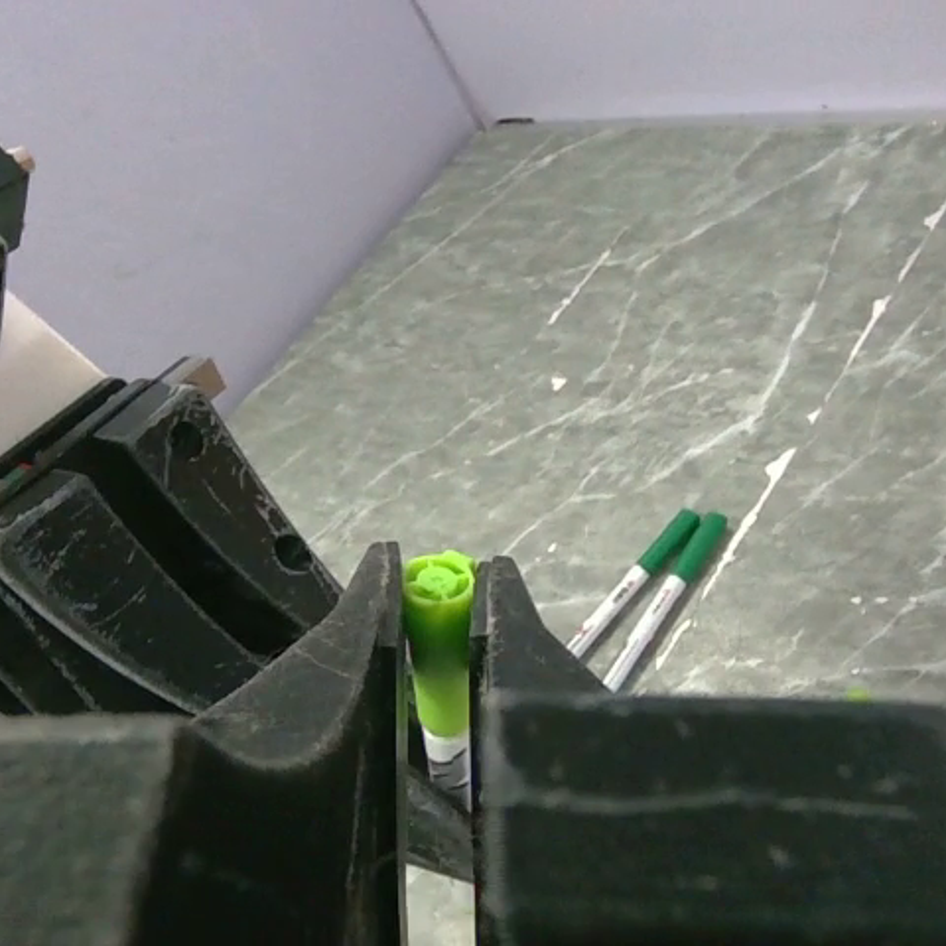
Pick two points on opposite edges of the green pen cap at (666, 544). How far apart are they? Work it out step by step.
Physical span ~ 4.2 cm
Edge pixels: (644, 571), (694, 513)
Span in the image = sqrt((694 - 644)**2 + (571 - 513)**2) = 77 px
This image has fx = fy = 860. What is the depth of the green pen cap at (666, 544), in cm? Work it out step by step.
Distance from the camera = focal length * physical span / span in the image = 860 * 4.2 / 77 = 46.9 cm
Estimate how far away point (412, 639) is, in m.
0.101
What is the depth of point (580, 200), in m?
0.720
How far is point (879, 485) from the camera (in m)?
0.430
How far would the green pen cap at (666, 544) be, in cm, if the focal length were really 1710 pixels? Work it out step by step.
Distance from the camera = focal length * physical span / span in the image = 1710 * 4.2 / 77 = 93.3 cm
